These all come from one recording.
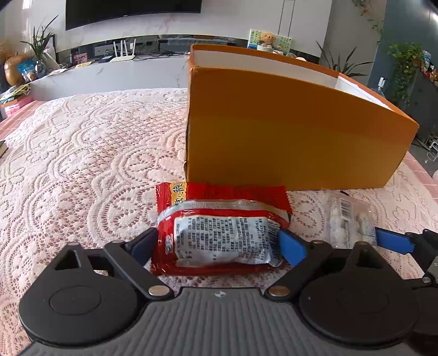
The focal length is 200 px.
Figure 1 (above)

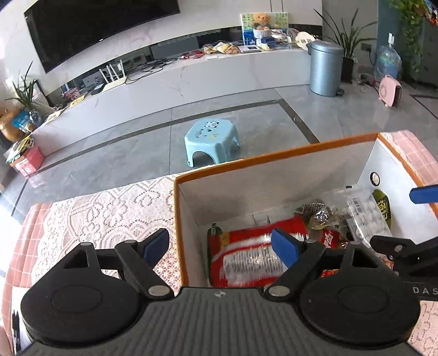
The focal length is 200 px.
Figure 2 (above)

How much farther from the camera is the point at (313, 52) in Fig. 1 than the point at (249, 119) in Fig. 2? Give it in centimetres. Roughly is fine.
35
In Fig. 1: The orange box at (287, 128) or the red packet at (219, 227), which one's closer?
red packet
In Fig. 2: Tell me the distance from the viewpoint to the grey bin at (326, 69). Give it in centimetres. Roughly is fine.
112
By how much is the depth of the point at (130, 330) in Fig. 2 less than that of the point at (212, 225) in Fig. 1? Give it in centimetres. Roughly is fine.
9
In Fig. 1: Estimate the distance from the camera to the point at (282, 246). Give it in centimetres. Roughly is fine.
12
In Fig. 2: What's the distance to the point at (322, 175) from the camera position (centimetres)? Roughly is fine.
26
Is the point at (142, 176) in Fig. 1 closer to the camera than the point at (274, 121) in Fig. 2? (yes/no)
Yes.
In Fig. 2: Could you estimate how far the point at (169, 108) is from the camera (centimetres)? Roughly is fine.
143
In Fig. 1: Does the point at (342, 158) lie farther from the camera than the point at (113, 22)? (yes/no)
No.
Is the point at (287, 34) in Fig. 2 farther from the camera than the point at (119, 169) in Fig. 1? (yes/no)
Yes.
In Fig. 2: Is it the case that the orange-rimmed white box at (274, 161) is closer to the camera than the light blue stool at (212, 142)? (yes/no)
Yes.
